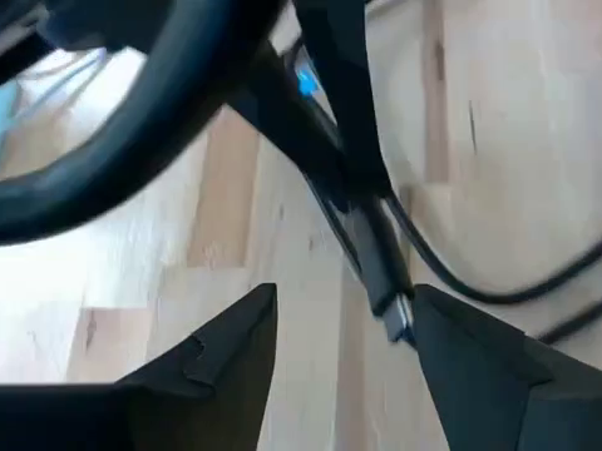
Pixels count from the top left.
Depth of the spot at pixel (131,219) from the viewer? Use centimeters.
Answer:
20.8
Give me the range from the camera to the spot at pixel (598,386). Use centimeters.
Answer:
5.6
From the camera, how far is the spot at pixel (208,350)? Use centimeters.
Answer:
6.6
Quick check: how far is the spot at pixel (208,350) from the spot at pixel (598,386)? Use centimeters.
Answer:
5.8
which one closer to camera, the spot at pixel (566,261) or the spot at pixel (8,99)?
Answer:
spot at pixel (566,261)
Compute the depth of the spot at pixel (551,315) in camera coordinates. Use centimeters.
Answer:
13.5
What's the spatial distance between the spot at pixel (566,261) and the spot at pixel (84,103)? Use centimeters.
Answer:
26.7
